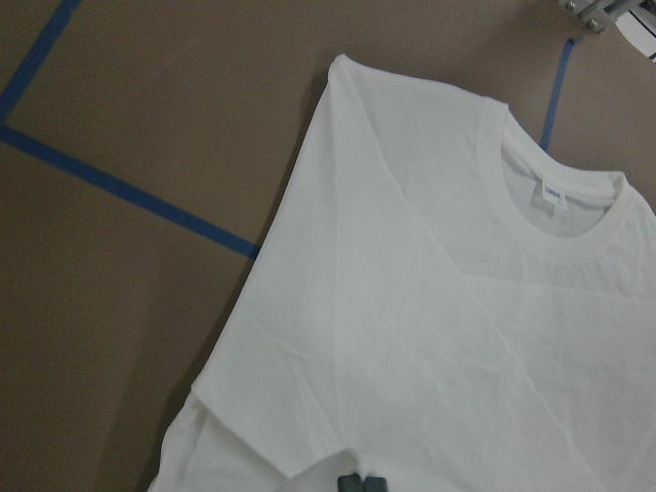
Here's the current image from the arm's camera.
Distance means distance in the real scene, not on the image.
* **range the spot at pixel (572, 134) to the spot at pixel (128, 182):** 42 centimeters.
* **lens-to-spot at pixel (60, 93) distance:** 31 centimeters.
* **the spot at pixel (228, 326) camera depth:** 32 centimeters.
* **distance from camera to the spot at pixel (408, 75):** 42 centimeters.
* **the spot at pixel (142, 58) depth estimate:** 33 centimeters.
